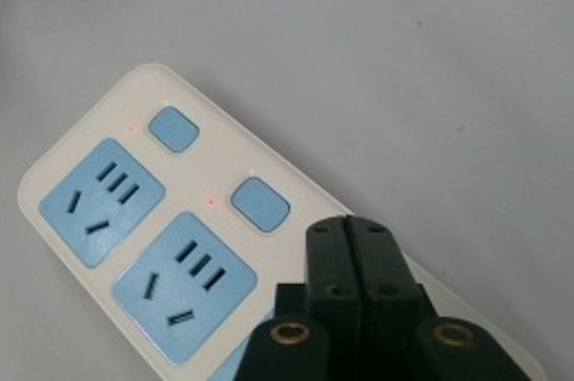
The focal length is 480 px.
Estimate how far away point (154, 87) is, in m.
0.168
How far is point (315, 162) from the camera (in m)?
0.177
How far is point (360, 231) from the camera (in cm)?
9.6
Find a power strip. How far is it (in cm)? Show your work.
Pixel: (169, 207)
Opposite edges: (103, 308), (244, 129)
Span in pixels = √((244 - 103)² + (308 - 129)²) = 228 px
Actual span ≈ 7.0 cm
Depth = focal length · actual span / span in pixels = 480 · 7.0 / 228 = 14.7 cm
